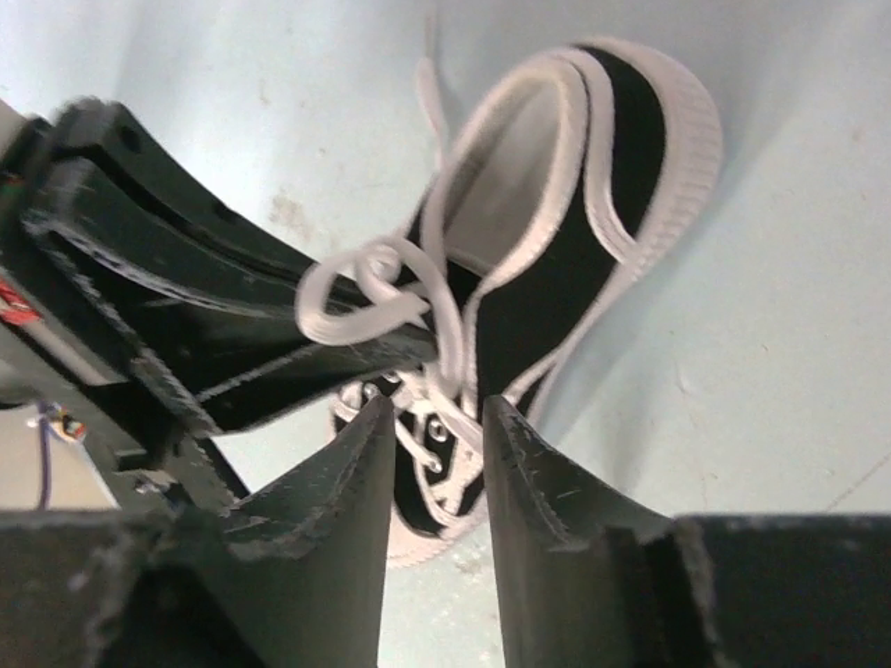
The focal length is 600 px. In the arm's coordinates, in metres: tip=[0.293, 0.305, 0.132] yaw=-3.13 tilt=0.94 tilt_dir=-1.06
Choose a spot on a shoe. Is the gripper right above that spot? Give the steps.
Shoe: at (571, 187)
Going straight down, the gripper lands at: (552, 368)
Error right in the image: about 0.018 m
Error up in the image: about 0.057 m
Image right, in the arm's axes = (cos(yaw), sin(yaw)) = (cos(-3.13), sin(-3.13)) = (-1.000, -0.012)
Image up, in the arm's axes = (-sin(yaw), cos(yaw)) = (0.012, -1.000)
Move = error right * image right + error up * image up = 0.018 * (-1.000, -0.012) + 0.057 * (0.012, -1.000) = (-0.017, -0.057) m
New position = tip + move = (0.293, 0.305) + (-0.017, -0.057) = (0.276, 0.248) m
Length of the move = sqrt((-0.017)^2 + (-0.057)^2) = 0.059 m
Lined up (within 0.02 m)? 0.059 >= 0.02, so no
